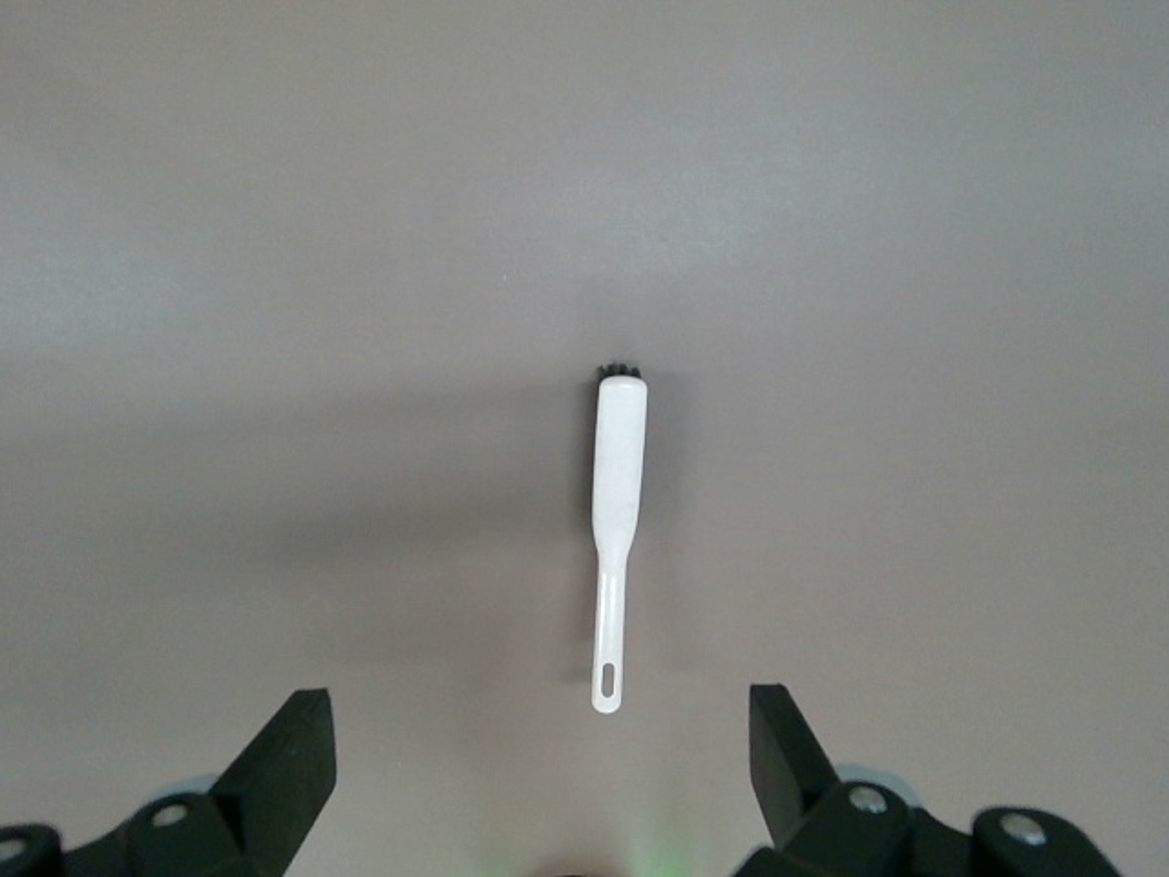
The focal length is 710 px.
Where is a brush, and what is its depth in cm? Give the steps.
Pixel: (618, 530)
Edges: (602, 713), (623, 376)
Apparent size = sqrt((623 - 602)^2 + (713 - 376)^2) = 338 px
Physical size ≈ 27.9 cm
Distance = focal length * physical size / apparent size = 710 * 27.9 / 338 = 58.6 cm
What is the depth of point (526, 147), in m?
0.57
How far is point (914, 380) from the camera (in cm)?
61.3
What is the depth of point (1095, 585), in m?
0.65
